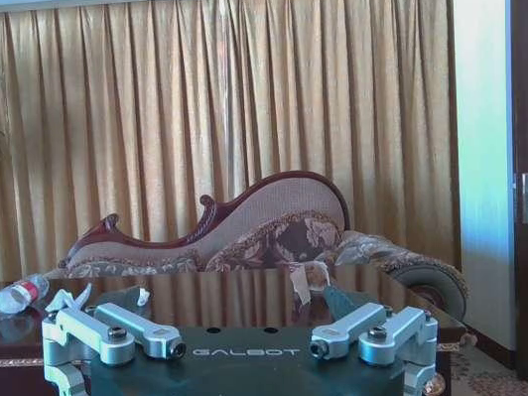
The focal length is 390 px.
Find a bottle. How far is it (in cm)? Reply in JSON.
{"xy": [12, 300], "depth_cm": 81.0}
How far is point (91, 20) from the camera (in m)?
2.754
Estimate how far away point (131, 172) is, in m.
2.804
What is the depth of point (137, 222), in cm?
281.7
